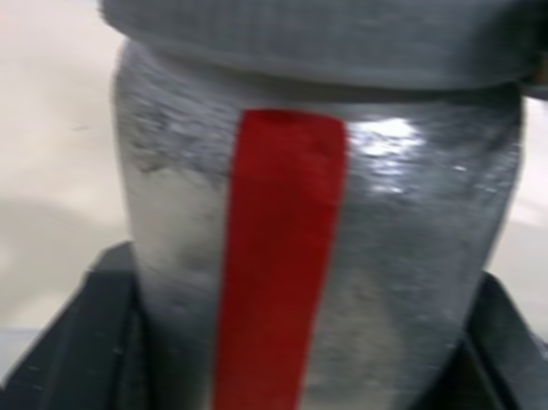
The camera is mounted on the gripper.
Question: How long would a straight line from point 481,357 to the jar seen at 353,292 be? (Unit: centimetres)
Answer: approx 1.9 cm

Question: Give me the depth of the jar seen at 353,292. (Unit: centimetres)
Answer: 5.9 cm or so.

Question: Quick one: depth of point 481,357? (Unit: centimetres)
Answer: 6.7 cm, roughly.

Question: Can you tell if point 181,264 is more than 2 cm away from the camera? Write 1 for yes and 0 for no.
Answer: 1

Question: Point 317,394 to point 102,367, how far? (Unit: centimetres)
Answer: Approximately 2.4 cm.

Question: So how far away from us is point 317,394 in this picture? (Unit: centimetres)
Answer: Point 317,394 sits about 6.5 cm away.

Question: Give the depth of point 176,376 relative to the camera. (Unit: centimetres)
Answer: Somewhere near 7.0 cm.

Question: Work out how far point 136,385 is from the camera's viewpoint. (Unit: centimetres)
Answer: Its depth is about 6.9 cm.

